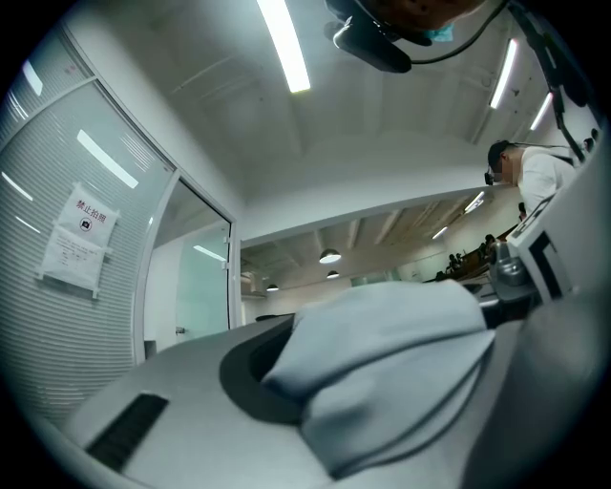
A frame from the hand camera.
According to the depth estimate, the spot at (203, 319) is 1.05 m from the camera.
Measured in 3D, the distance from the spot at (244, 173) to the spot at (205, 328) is 2.34 m.
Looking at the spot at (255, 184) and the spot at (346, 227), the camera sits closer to the spot at (255, 184).
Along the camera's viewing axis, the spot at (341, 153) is 2.02 m out.
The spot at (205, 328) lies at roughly 1.04 m from the camera.
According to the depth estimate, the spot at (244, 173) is 2.25 m from the camera.
